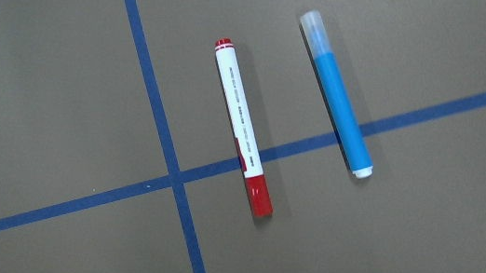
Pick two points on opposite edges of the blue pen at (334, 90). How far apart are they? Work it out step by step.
True span ~ 13.3 cm
Edges: (307, 13), (365, 177)
Span in pixels = sqrt((365 - 307)**2 + (177 - 13)**2) = 174 px
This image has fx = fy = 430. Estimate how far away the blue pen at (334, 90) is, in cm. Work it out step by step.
Distance = focal length * true span / span in pixels = 430 * 13.3 / 174 = 32.9 cm
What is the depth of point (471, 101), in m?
0.315
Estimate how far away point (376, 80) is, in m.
0.330
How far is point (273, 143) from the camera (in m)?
0.344
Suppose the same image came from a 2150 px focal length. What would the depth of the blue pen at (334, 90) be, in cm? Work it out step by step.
Distance = focal length * true span / span in pixels = 2150 * 13.3 / 174 = 164.3 cm
